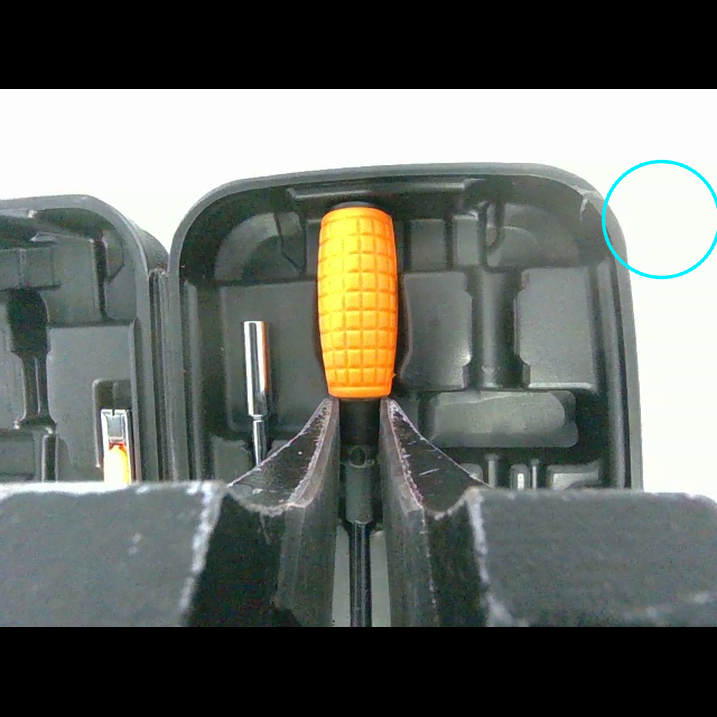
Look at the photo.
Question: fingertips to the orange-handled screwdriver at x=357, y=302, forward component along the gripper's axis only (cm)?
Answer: Close to 2.7cm.

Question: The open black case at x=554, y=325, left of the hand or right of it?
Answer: For the open black case at x=554, y=325, it's right.

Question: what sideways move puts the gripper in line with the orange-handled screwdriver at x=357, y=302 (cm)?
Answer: From here, 0.5cm to the left.

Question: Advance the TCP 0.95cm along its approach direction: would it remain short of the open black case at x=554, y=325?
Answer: Yep.

